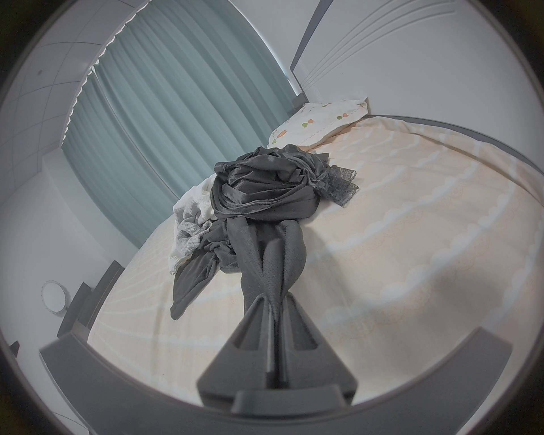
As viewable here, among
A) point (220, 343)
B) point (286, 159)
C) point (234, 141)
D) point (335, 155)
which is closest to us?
point (220, 343)

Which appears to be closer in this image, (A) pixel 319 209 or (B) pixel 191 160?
(A) pixel 319 209

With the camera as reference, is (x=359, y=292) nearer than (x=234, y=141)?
Yes

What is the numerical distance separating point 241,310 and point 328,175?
253 millimetres

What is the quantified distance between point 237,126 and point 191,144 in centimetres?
51.9

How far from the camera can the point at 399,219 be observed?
14.2 centimetres

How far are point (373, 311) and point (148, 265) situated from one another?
848 millimetres

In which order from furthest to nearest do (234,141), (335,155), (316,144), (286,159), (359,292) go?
(234,141) > (316,144) > (335,155) > (286,159) > (359,292)

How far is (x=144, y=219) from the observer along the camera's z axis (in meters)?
1.792

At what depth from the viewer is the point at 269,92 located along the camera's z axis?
1.094m

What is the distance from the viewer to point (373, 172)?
230 mm

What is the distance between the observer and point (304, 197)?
8.79 inches

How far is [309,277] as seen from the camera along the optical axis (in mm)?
160

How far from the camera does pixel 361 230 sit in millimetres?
166

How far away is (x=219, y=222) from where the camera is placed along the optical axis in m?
0.326

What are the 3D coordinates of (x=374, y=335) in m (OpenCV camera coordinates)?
(0.082, 0.094, 0.082)

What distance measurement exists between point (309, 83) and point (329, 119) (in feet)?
1.643

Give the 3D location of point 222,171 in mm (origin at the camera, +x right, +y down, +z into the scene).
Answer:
(-90, -84, 255)

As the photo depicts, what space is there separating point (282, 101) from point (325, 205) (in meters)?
1.397

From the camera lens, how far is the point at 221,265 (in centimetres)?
24.6

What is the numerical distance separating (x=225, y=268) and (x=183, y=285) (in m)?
0.125

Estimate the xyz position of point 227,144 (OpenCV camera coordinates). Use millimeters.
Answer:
(-440, -728, 1347)

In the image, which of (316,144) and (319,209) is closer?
(319,209)
